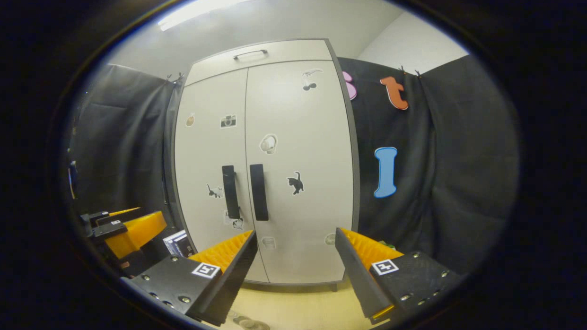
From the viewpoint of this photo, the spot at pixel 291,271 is 33 cm away.
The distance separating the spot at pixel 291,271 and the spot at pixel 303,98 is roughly 53 cm.
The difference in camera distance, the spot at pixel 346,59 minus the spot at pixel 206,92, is 32 cm.
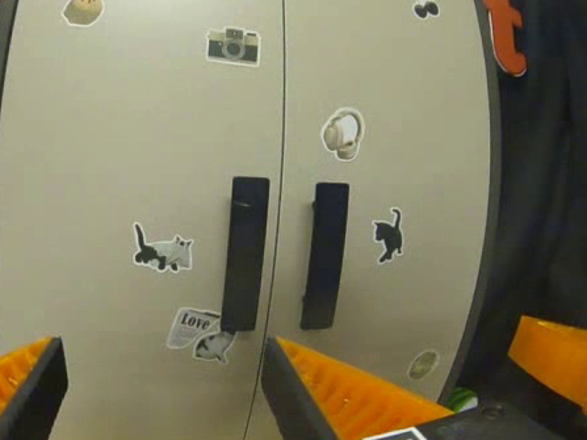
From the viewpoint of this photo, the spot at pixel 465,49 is 42 cm away.
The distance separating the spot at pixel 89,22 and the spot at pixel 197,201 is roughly 20 cm.
